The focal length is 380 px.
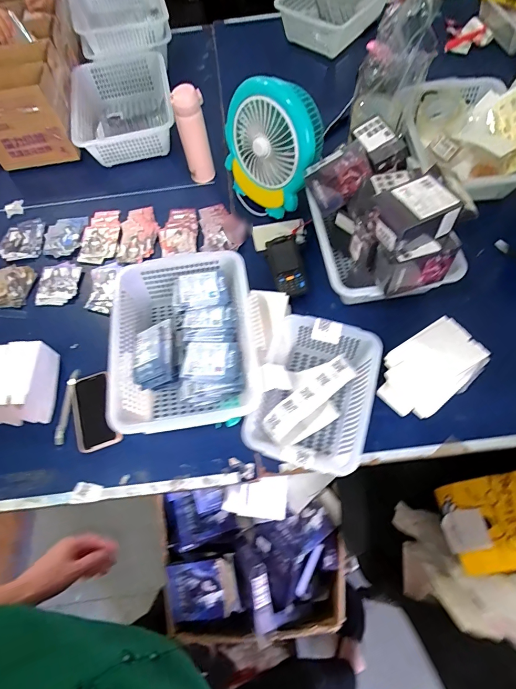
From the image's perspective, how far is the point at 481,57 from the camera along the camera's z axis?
1.288 meters

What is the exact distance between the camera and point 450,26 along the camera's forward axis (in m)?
1.277

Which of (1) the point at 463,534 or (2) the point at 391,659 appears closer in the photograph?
(1) the point at 463,534

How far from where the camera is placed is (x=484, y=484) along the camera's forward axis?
0.865 metres

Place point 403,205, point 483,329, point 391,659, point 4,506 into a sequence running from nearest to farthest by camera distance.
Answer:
point 403,205 < point 4,506 < point 483,329 < point 391,659

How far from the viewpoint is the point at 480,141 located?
3.084 ft

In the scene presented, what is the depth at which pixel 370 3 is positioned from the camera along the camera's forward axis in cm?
124.0

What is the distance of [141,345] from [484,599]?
80.7 centimetres

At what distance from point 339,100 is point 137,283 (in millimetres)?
1080

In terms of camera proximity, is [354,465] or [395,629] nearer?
[354,465]

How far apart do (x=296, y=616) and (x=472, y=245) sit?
903mm

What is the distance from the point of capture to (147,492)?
0.695 metres

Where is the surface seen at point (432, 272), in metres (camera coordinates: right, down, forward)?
(0.319, -0.132, 0.686)

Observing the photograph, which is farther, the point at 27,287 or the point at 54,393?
the point at 27,287

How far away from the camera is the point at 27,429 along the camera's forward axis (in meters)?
0.756

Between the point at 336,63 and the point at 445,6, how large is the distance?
0.486 metres

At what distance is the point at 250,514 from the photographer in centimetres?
77.7

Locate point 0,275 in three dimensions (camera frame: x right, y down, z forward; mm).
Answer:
(-639, -170, 931)

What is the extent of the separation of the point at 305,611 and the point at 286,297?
651mm

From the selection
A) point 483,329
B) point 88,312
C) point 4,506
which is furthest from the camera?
point 88,312

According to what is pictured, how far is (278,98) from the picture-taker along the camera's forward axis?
819 millimetres

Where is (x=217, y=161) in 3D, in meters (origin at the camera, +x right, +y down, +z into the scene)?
(-0.106, -0.482, 0.989)

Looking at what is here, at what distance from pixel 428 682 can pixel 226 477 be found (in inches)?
42.61
